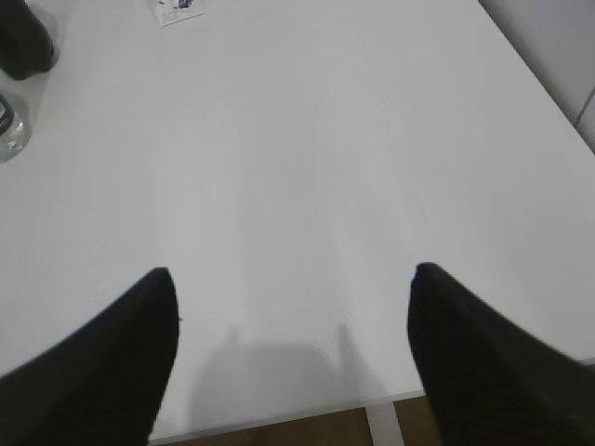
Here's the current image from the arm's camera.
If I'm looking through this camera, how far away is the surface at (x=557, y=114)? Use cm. 37.9cm
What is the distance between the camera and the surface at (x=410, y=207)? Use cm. 33.3cm
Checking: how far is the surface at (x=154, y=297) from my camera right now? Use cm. 10.1cm
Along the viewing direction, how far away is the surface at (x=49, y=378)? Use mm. 71mm
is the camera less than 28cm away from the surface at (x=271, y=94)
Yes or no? no
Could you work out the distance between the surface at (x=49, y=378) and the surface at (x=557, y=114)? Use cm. 41.0cm
